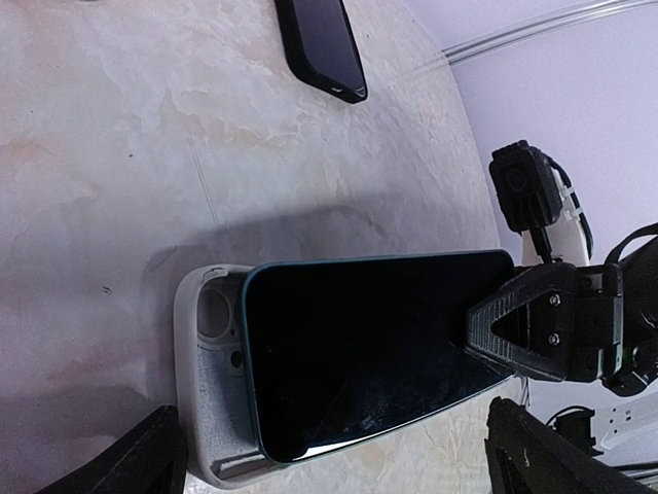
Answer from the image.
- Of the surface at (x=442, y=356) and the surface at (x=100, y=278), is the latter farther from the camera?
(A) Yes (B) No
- B
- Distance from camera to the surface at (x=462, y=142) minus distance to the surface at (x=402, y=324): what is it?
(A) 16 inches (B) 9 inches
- A
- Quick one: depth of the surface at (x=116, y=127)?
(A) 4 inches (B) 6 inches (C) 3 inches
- A
